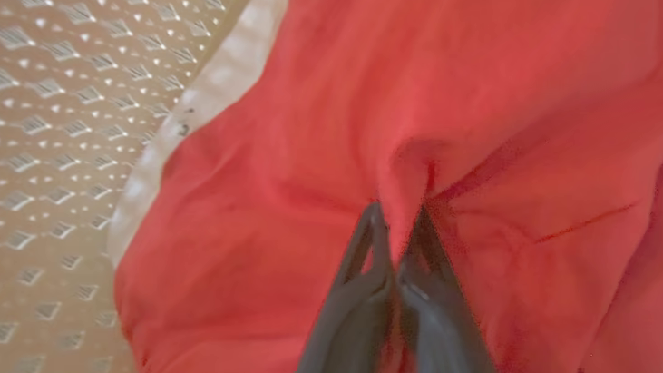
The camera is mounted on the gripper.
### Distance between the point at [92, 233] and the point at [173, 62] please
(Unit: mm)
about 73 millimetres

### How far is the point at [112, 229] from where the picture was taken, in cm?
about 19.4 centimetres

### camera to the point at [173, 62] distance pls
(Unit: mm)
about 180 millimetres

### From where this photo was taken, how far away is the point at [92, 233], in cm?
about 18.8 centimetres

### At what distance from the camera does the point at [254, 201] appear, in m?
about 0.155 metres

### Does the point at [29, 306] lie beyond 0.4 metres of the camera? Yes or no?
no

